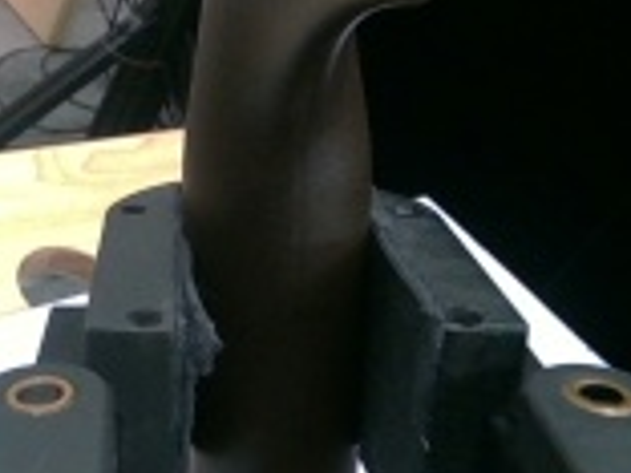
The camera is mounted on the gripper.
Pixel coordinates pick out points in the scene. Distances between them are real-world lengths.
how far away is pixel [212, 450] from pixel [572, 155]
110.5 cm.
Which one is more in the foreground, pixel [572, 155] or pixel [212, 450]?
Pixel [212, 450].
How far from pixel [277, 228] is pixel [293, 248]?
0.3 cm.
please estimate depth for pixel [107, 349]
7.8 cm.
Determine whether pixel [82, 373] is positioned at a distance of less than 3 cm from the camera. (Y/N)
N.
Ranking pixel [293, 248] and pixel [451, 115] by distance from the camera, which comes out farther?
Pixel [451, 115].
